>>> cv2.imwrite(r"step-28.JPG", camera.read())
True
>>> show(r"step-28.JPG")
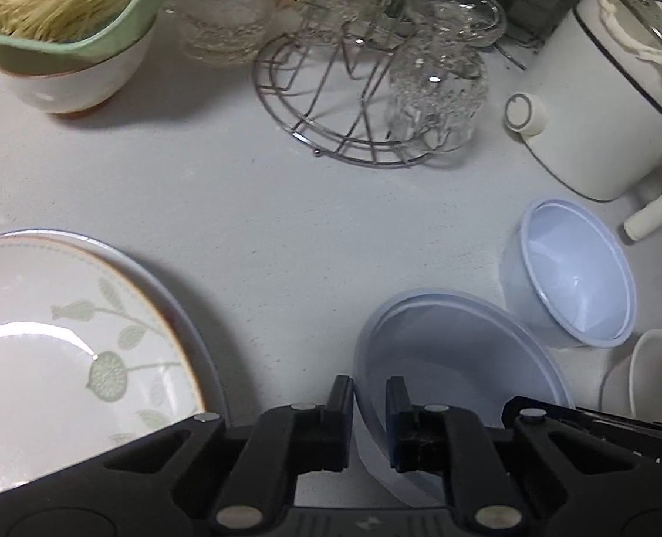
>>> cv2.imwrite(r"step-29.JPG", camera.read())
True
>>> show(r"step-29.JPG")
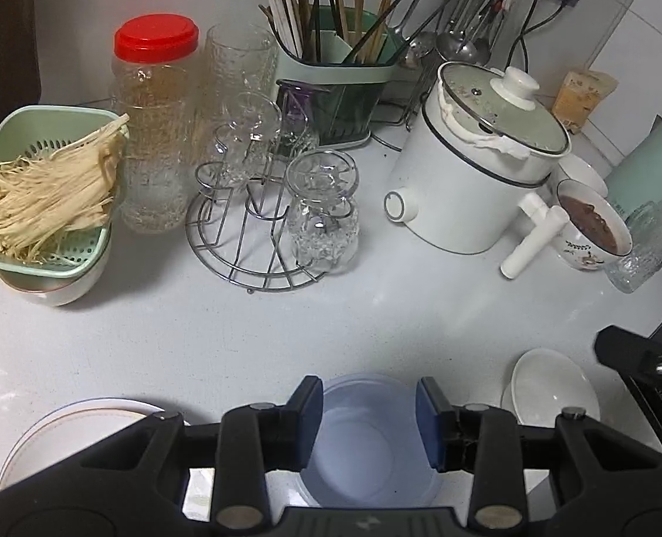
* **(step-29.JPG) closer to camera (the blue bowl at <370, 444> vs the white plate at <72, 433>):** the white plate
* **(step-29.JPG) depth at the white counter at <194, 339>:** 37.8 centimeters
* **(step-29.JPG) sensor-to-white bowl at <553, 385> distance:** 42.2 centimeters
